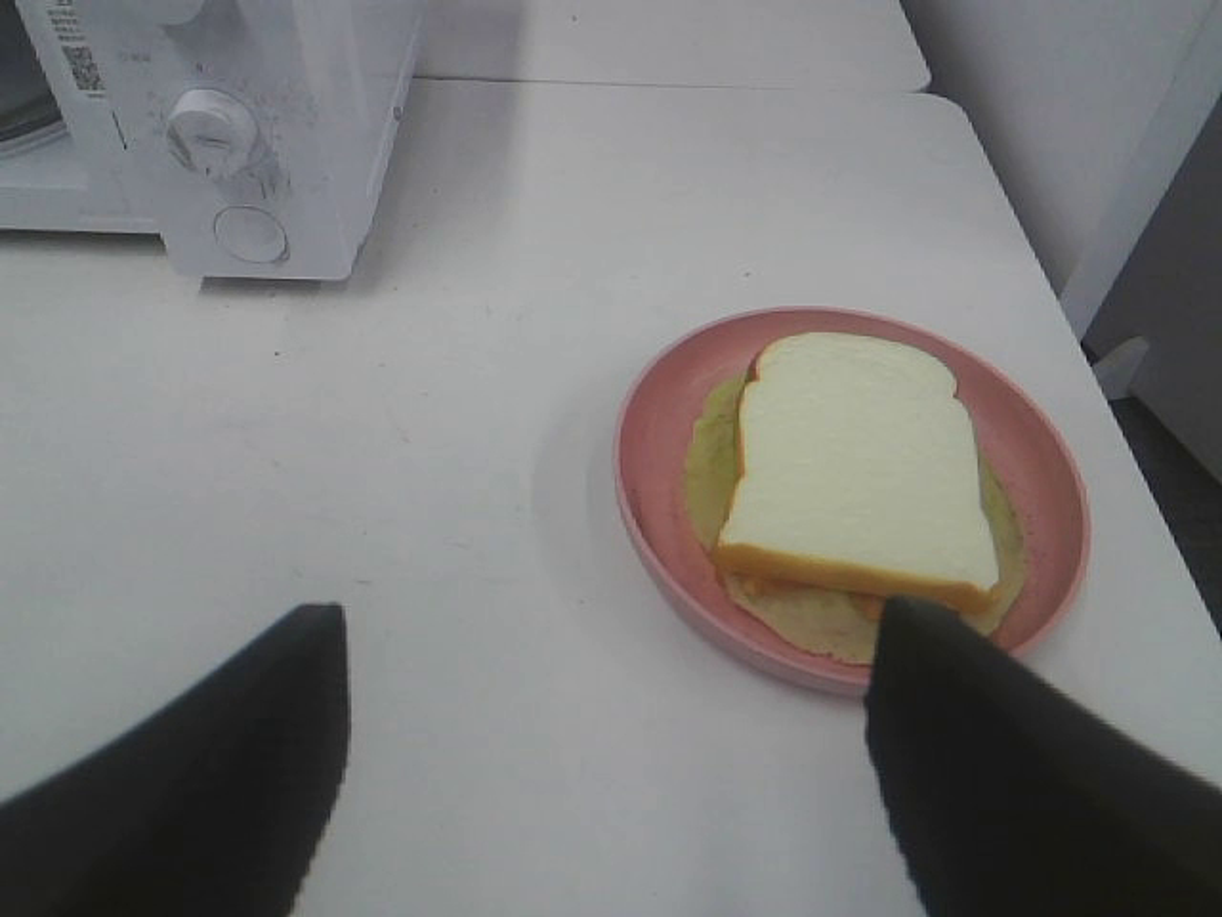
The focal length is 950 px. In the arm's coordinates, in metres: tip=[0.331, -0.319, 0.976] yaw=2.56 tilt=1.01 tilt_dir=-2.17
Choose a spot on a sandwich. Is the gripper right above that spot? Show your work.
Sandwich: pixel (848, 459)
Where the gripper would land: below the picture
Error right in the picture ~ 0.113 m
Error up in the picture ~ 0.180 m
Picture right, in the arm's axes = (cos(yaw), sin(yaw)) = (cos(2.56), sin(2.56)) = (-0.836, 0.549)
Picture up, in the arm's axes = (-sin(yaw), cos(yaw)) = (-0.549, -0.836)
Move = error right * picture right + error up * picture up = 0.113 * (-0.836, 0.549) + 0.180 * (-0.549, -0.836) = (-0.193, -0.088) m
Goal = tip + move = (0.331, -0.319) + (-0.193, -0.088) = (0.138, -0.407) m
Distance to move = sqrt((-0.193)**2 + (-0.088)**2) = 0.212 m
Lined up (within 0.02 m)? 0.212 >= 0.02, so no
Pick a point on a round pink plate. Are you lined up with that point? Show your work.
Round pink plate: pixel (650, 490)
Where the gripper would land: below the picture
Error right in the picture ~ 0.033 m
Error up in the picture ~ 0.189 m
Picture right, in the arm's axes = (cos(yaw), sin(yaw)) = (cos(2.56), sin(2.56)) = (-0.836, 0.549)
Picture up, in the arm's axes = (-sin(yaw), cos(yaw)) = (-0.549, -0.836)
Move = error right * picture right + error up * picture up = 0.033 * (-0.836, 0.549) + 0.189 * (-0.549, -0.836) = (-0.131, -0.140) m
Goal = tip + move = (0.331, -0.319) + (-0.131, -0.140) = (0.200, -0.459) m
Distance to move = sqrt((-0.131)**2 + (-0.140)**2) = 0.192 m
Lined up (within 0.02 m)? 0.192 >= 0.02, so no
